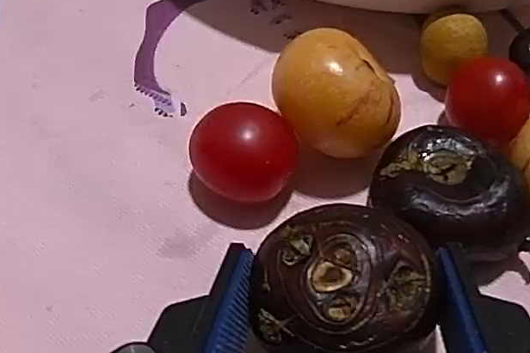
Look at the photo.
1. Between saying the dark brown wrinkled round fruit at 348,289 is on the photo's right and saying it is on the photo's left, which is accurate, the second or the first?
the first
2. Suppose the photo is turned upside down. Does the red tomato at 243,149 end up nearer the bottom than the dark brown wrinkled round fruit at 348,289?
yes
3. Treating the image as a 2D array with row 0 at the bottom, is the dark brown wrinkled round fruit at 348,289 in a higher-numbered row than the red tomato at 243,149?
no
